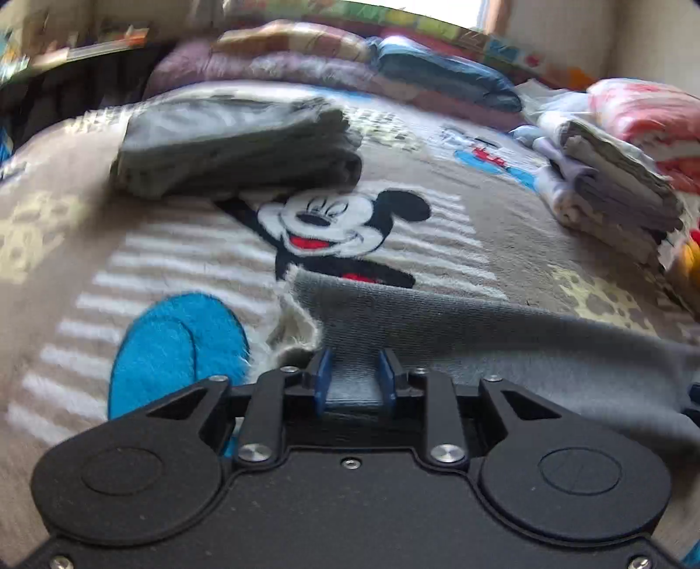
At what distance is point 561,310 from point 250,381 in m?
0.24

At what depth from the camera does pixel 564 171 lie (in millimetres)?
331

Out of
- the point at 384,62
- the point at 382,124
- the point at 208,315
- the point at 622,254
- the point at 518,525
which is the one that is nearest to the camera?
the point at 518,525

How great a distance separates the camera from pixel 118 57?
1.06 meters

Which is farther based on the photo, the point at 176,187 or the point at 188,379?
the point at 176,187

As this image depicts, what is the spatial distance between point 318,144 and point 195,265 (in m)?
0.18

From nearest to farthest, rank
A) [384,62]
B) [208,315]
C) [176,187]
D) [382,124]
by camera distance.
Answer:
[208,315] → [176,187] → [382,124] → [384,62]

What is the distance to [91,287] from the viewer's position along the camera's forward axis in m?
0.17

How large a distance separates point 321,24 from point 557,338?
1518mm

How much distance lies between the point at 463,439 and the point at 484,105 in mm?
1181

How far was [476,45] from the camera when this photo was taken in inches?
44.84

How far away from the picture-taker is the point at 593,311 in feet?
0.80

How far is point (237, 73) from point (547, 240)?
1030 mm

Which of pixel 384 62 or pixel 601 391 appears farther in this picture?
pixel 384 62

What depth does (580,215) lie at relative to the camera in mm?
355

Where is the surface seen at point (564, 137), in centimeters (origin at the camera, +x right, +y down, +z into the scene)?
(27.1, -18.6, 32.3)

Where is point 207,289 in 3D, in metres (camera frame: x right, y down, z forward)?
(-0.088, 0.004, 0.183)

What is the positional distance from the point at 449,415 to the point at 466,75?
118.8 cm

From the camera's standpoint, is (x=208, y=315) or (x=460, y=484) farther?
(x=208, y=315)

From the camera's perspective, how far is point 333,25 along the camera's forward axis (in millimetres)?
1103

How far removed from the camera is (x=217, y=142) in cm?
25.5

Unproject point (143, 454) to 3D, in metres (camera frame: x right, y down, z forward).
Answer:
(-0.044, 0.036, 0.052)

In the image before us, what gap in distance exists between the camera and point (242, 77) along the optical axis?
86.8 cm
